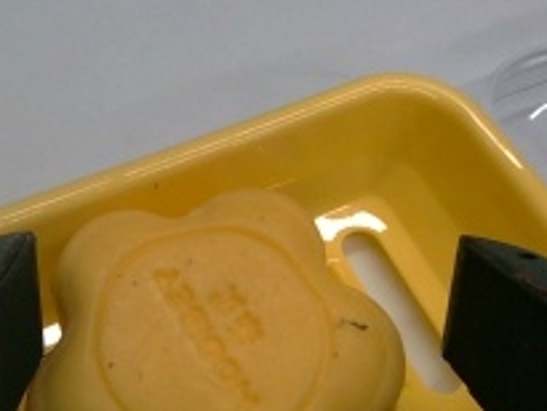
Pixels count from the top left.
1. What's the camera depth reading for the flower soap located at [217, 385] in metres? Answer in a sentence.
The z-distance from the camera to the flower soap located at [217, 385] is 0.088 meters.
2. How far is it from the yellow dish located at [425, 158] over to the spot at [217, 300] in metres? Answer in a sentence.
The 3D distance between the yellow dish located at [425, 158] and the spot at [217, 300] comes to 0.071 meters.
3. In terms of depth, which comes first from the camera: the spot at [148, 361] or the yellow dish located at [425, 158]? Answer in a sentence.
In the comparison between the spot at [148, 361] and the yellow dish located at [425, 158], the closer to the camera is the spot at [148, 361].
4. Pick the farther one: the spot at [137, 116] or the spot at [308, 334]. Answer in a sentence.
Measured from the camera, the farther of the spot at [137, 116] and the spot at [308, 334] is the spot at [137, 116].
5. Going by depth from the camera, is the spot at [118, 12] the nearer one relative to the spot at [398, 406]?
no
6. Along the viewing direction, how far away is the spot at [372, 257] in metres? Answer in a sentence.
The camera is separated from the spot at [372, 257] by 0.148 meters.
